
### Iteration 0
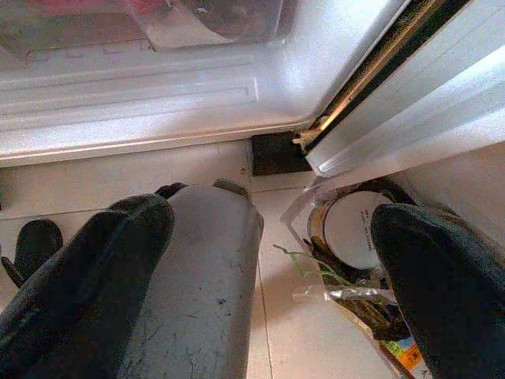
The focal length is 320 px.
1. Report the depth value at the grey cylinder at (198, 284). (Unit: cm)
Around 11.0 centimetres

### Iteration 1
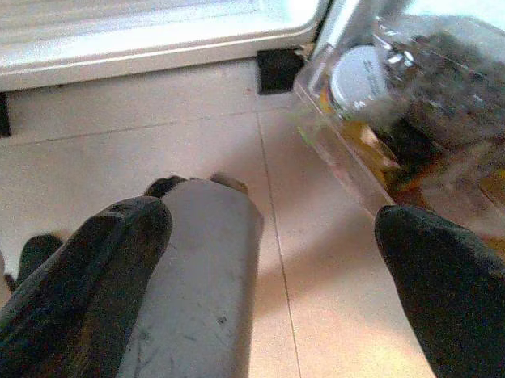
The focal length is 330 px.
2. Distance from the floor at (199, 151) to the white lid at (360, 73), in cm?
Around 32.1 centimetres
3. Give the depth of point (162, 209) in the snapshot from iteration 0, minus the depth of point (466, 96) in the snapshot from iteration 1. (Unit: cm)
-15.8 centimetres
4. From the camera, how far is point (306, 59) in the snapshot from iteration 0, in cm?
Around 41.4 centimetres
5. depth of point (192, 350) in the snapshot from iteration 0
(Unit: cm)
Around 9.1 centimetres
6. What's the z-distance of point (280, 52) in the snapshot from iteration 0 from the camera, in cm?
Around 41.2 centimetres
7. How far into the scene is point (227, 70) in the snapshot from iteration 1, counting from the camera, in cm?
Around 56.4 centimetres
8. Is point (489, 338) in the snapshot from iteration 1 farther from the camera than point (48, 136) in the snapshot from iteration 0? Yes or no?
No
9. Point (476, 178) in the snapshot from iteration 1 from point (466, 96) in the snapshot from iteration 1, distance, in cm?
Around 6.5 centimetres
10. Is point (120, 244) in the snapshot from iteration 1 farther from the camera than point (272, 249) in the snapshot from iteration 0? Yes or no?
No
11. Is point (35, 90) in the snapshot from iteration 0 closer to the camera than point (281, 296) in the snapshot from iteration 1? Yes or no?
Yes
